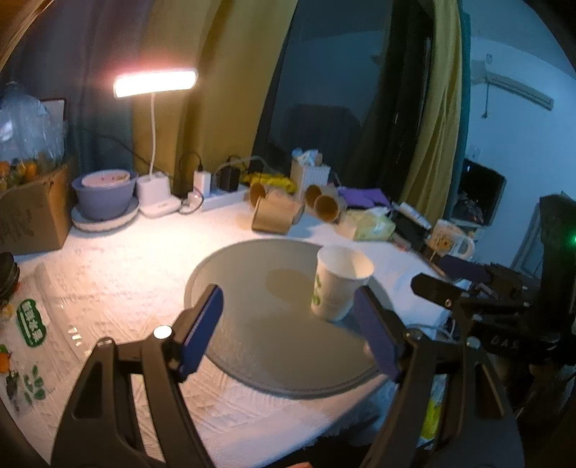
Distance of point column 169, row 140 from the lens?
0.439 m.
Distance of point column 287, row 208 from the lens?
0.468 m.
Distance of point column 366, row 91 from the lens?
0.900 m.
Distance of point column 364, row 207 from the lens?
0.639 m.
